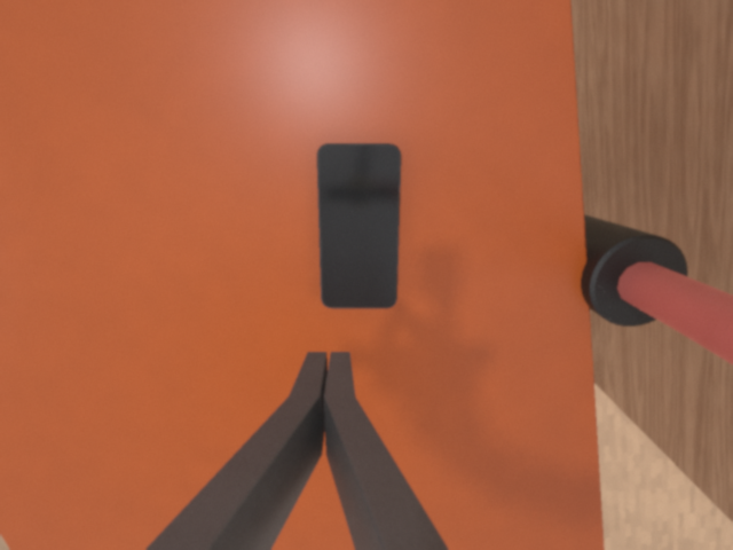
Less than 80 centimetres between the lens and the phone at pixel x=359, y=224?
Yes

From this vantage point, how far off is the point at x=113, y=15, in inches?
13.0 inches

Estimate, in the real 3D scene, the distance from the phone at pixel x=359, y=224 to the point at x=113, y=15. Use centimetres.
25.9 centimetres

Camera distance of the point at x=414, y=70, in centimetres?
34.2 centimetres

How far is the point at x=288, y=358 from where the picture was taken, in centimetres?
41.9 centimetres

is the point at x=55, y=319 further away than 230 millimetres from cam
Yes

